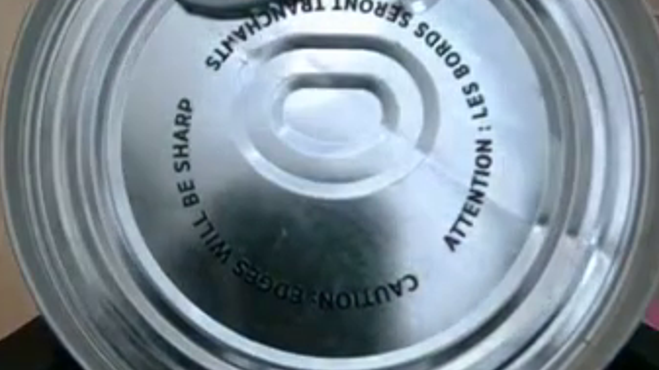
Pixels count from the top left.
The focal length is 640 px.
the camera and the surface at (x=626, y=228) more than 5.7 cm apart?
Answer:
yes
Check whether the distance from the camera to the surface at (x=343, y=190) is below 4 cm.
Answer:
no
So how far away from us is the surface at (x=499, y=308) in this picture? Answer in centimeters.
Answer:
7.5 cm
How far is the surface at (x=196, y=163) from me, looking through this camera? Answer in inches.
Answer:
3.0 in
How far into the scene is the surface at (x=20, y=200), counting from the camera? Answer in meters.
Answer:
0.072 m
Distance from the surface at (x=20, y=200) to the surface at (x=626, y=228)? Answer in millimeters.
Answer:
72 mm
